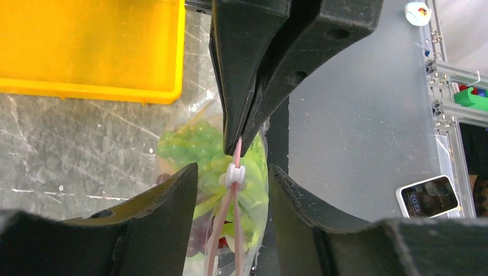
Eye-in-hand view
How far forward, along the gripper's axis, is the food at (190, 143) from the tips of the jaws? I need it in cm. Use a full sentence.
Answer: The forward distance from the fingertips along the gripper's axis to the food at (190, 143) is 7.2 cm.
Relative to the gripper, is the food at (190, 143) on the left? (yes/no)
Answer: yes
